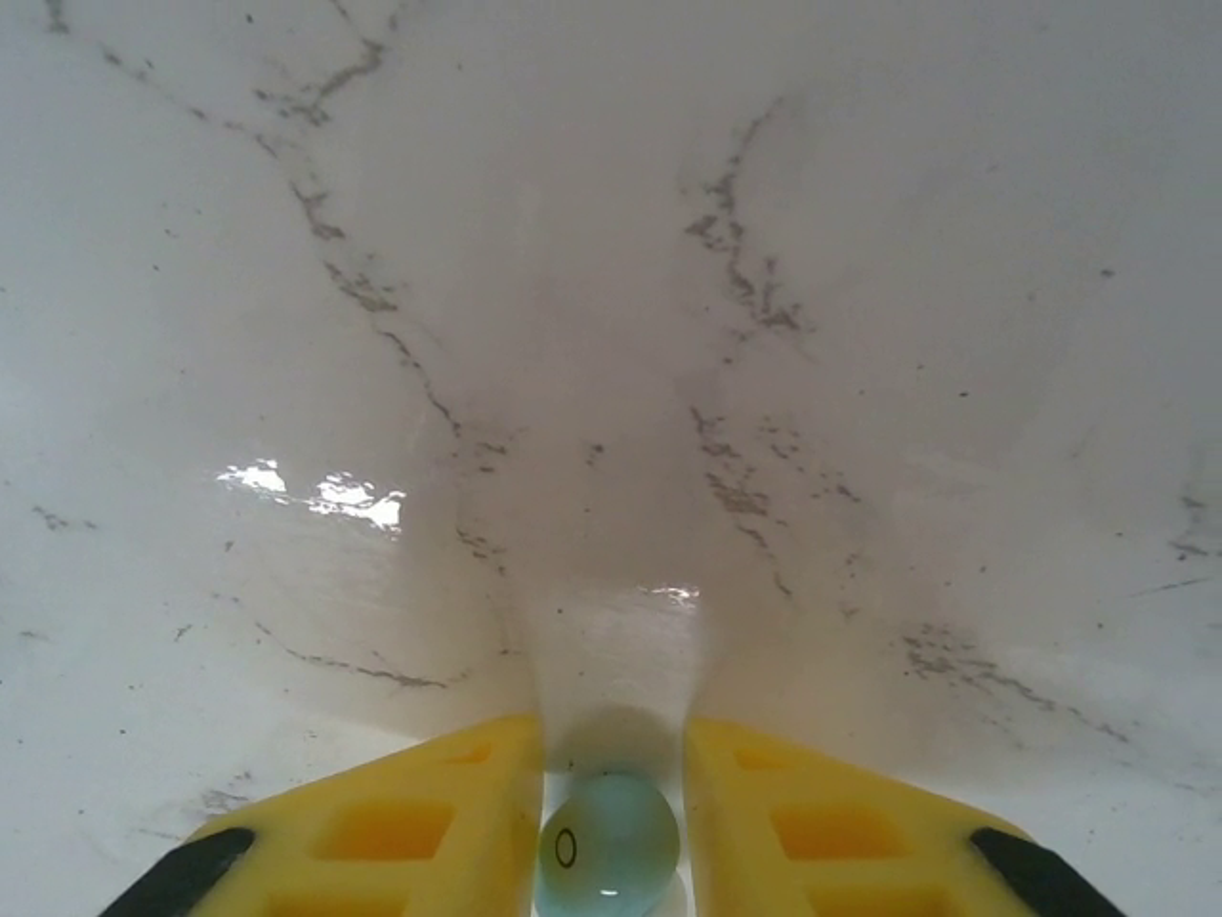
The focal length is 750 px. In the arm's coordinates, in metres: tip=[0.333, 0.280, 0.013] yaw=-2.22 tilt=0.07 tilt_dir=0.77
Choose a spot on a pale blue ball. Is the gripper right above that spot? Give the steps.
Pale blue ball: pixel (608, 841)
Where the gripper would land: (622, 742)
Error right in the picture ~ -0.001 m
Error up in the picture ~ -0.002 m
Picture right, in the arm's axes = (cos(yaw), sin(yaw)) = (cos(-2.22), sin(-2.22)) = (-0.605, -0.797)
Picture up, in the arm's axes = (-sin(yaw), cos(yaw)) = (0.797, -0.605)
Move = error right * picture right + error up * picture up = -0.001 * (-0.605, -0.797) + (-0.002) * (0.797, -0.605) = (-0.001, 0.002) m
Goal = tip + move = (0.333, 0.280) + (-0.001, 0.002) = (0.332, 0.282) m
Length of the move = sqrt((-0.001)**2 + 0.002**2) = 0.002 m
Lined up (within 0.02 m)? 0.002 < 0.02, so yes
